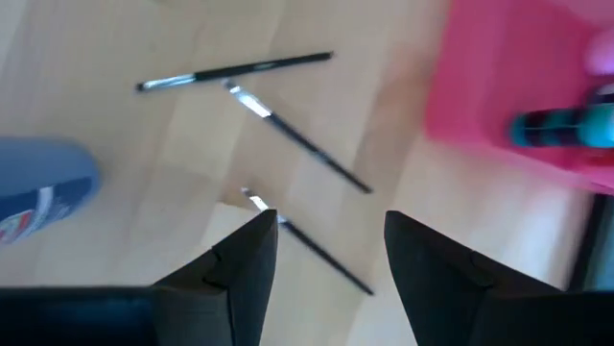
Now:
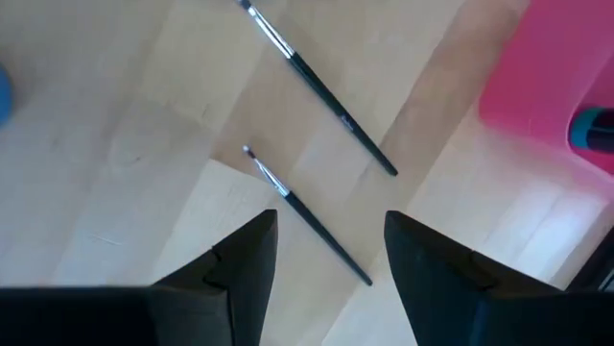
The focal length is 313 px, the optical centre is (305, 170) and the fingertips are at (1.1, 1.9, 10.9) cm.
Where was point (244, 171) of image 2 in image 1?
[246, 208]
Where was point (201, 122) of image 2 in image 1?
[208, 175]
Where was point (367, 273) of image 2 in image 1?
[367, 284]
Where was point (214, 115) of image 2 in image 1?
[216, 167]
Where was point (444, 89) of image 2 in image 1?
[392, 121]
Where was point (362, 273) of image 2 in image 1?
[362, 285]
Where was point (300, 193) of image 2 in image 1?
[294, 219]
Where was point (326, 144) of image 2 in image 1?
[307, 176]
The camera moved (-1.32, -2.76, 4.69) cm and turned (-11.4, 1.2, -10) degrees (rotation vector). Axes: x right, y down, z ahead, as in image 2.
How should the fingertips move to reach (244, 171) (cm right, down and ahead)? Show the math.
Match in image 1: (246, 208)
Lens distortion: small
With the camera's turn undone = (246, 208) rotated by (11.4, -1.2, 10) degrees = (239, 134)
Shift in y = 134 - 171 = -37 px
Pixels from centre = 134 - 170 = -36 px
Depth = (focal length * move down - pixels from centre * move ahead) / shift = (313 * (-2.76) - (-36) * 4.69) / (-37) = (-863.88 - (-168.84)) / (-37) = -695.04 / (-37) = 18.8 cm
Right of the camera = (x - centre x) * depth / focal length = (244 - 305) * 18.8 / 313 = -3.7 cm
Down from the camera = (y - centre y) * depth / focal length = (171 - 170) * 18.8 / 313 = 0.1 cm
Offset = (right, down, depth) - fingertips = (-3.7, 0.1, 18.8) - (1.1, 1.9, 10.9) = (-4.8, -1.8, 7.9) cm
Between the fingers? no
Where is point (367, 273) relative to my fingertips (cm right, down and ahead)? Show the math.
Match in image 1: (367, 284)
Lens distortion: small
With the camera's turn undone = (367, 284) rotated by (11.4, -1.2, 10) degrees = (343, 225)
Shift in y = 225 - 273 = -48 px
Pixels from centre = 225 - 170 = 55 px
Depth = (focal length * move down - pixels from centre * move ahead) / shift = (313 * (-2.76) - 55 * 4.69) / (-48) = (-863.88 - 257.95) / (-48) = -1121.83 / (-48) = 23.4 cm
Right of the camera = (x - centre x) * depth / focal length = (367 - 305) * 23.4 / 313 = 4.6 cm
Down from the camera = (y - centre y) * depth / focal length = (273 - 170) * 23.4 / 313 = 7.7 cm
Offset = (right, down, depth) - fingertips = (4.6, 7.7, 23.4) - (1.1, 1.9, 10.9) = (3.5, 5.8, 12.5) cm
Between the fingers? no
